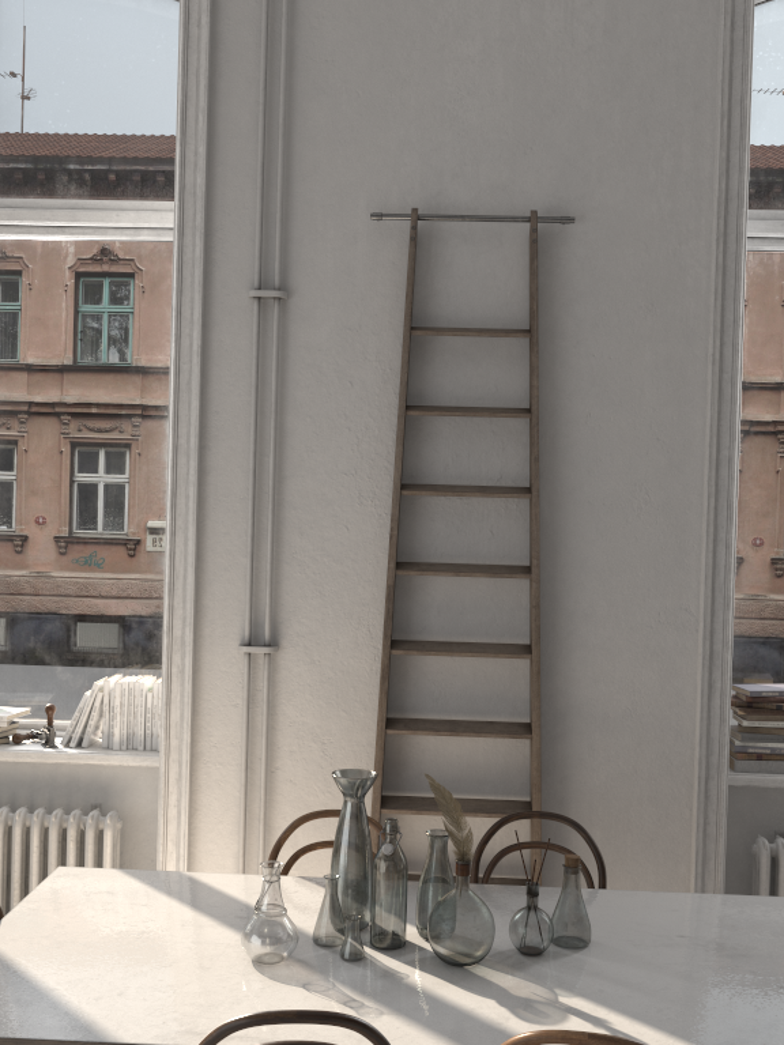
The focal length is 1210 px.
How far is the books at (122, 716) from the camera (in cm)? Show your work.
Endpoints: (122, 675), (120, 750)
Physical size ≈ 27.0 cm
Apparent size = sqrt((122 - 120)^2 + (750 - 675)^2) = 75 px
Depth = focal length * physical size / apparent size = 1210 * 27.0 / 75 = 435.6 cm
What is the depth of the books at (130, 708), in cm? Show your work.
Endpoints: (131, 675), (132, 749)
Physical size ≈ 26.7 cm
Apparent size = sqrt((132 - 131)^2 + (749 - 675)^2) = 74 px
Depth = focal length * physical size / apparent size = 1210 * 26.7 / 74 = 436.6 cm
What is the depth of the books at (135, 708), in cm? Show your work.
Endpoints: (138, 676), (135, 749)
Physical size ≈ 26.6 cm
Apparent size = sqrt((138 - 135)^2 + (749 - 676)^2) = 73 px
Depth = focal length * physical size / apparent size = 1210 * 26.6 / 73 = 440.9 cm
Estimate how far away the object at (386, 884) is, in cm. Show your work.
Endpoints: (392, 817), (388, 949)
Physical size ≈ 31.6 cm
Apparent size = sqrt((392 - 388)^2 + (949 - 817)^2) = 132 px
Depth = focal length * physical size / apparent size = 1210 * 31.6 / 132 = 289.7 cm
